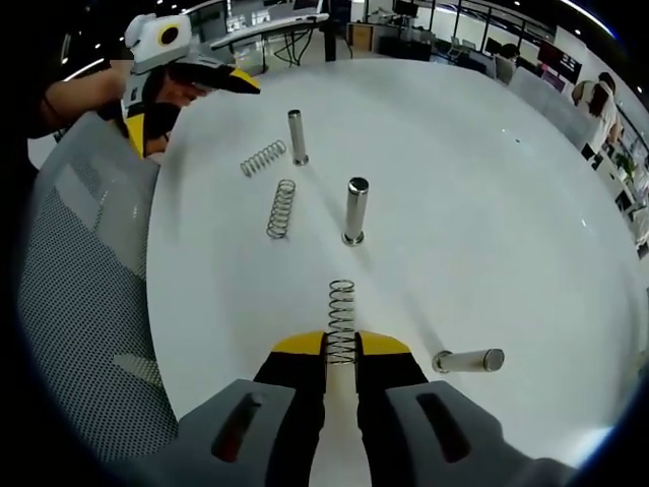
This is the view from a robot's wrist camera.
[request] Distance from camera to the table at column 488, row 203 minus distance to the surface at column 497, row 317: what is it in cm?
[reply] 5.5
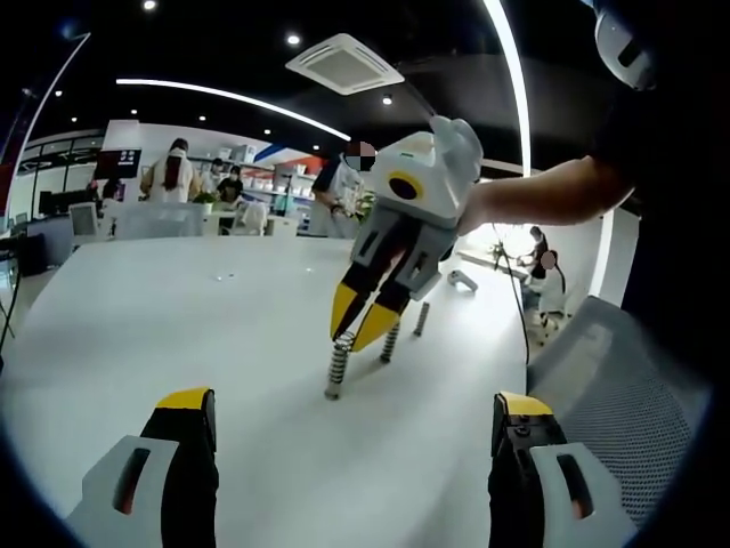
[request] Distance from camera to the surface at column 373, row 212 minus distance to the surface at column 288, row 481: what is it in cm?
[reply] 10.4
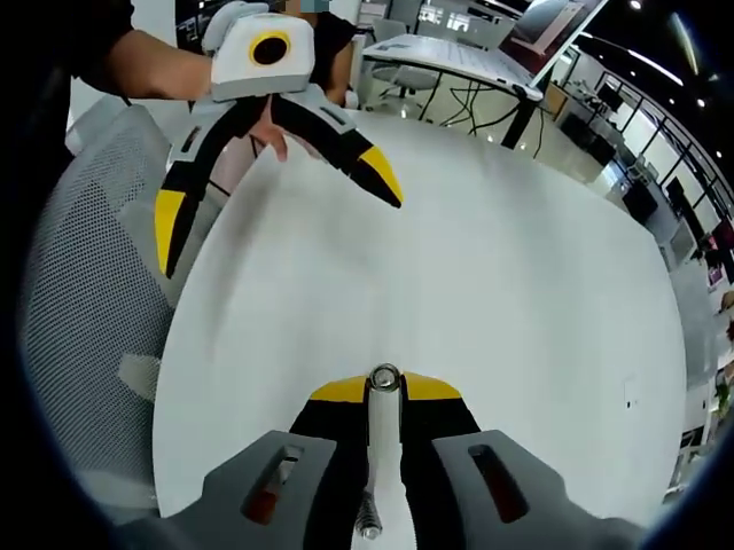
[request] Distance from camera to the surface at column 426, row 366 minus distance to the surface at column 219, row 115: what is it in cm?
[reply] 6.9
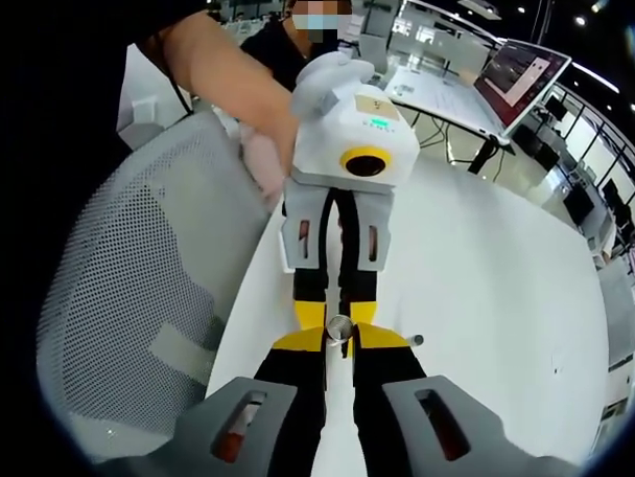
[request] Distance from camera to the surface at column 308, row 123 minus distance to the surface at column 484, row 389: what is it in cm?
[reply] -6.5
